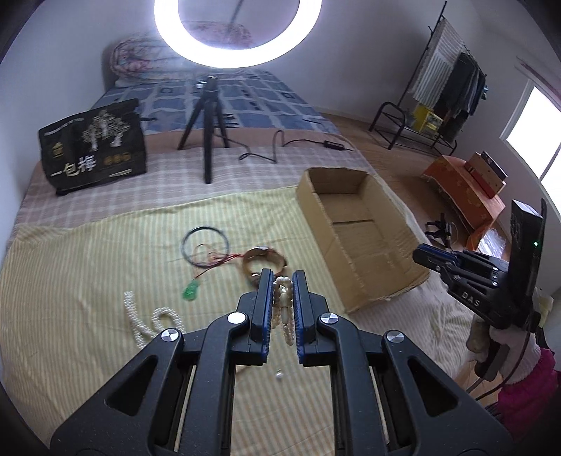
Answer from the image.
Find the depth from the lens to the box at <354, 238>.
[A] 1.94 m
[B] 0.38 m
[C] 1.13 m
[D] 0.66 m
[B]
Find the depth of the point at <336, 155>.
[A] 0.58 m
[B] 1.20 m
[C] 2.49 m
[A]
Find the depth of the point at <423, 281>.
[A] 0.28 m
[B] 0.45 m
[A]
